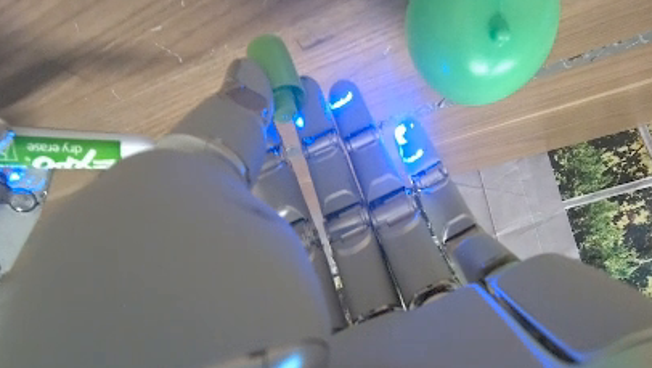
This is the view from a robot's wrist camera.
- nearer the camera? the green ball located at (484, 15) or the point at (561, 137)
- The green ball located at (484, 15).
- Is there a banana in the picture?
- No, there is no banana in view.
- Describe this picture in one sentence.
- A grey robotic hand with glowing blue lights pinches a small green object above a wooden surface, with a rounded green object and a dry erase marker nearby.
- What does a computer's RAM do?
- Temporarily holds data in use
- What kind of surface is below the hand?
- A wood-grain surface
